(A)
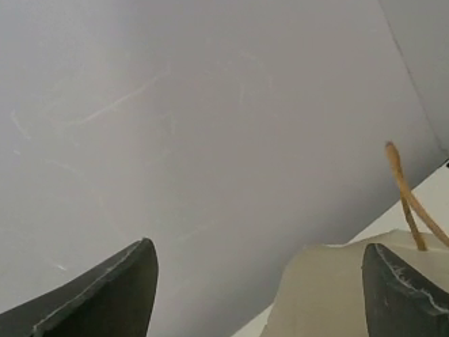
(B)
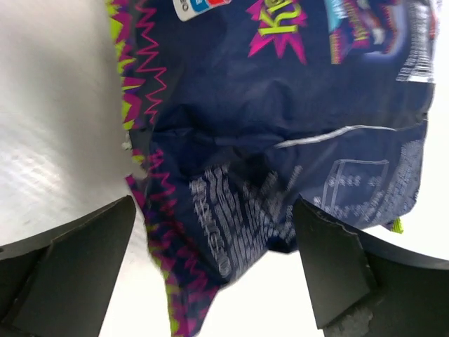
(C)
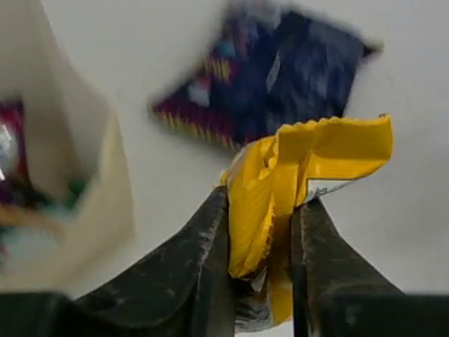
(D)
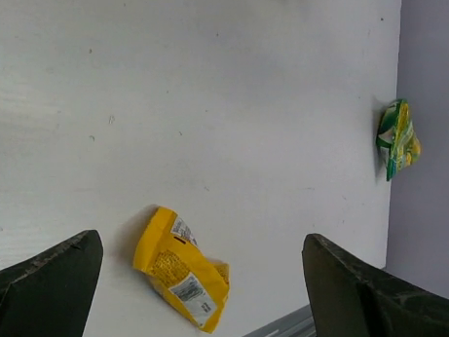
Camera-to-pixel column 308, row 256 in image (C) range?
It's 9.5 centimetres away.

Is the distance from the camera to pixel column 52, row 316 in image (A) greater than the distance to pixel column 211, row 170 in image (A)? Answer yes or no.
no

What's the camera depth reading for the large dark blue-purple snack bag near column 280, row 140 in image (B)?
I'd say 11.7 centimetres.

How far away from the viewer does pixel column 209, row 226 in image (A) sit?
Around 67.6 centimetres.

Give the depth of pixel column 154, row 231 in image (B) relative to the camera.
12.8 centimetres.

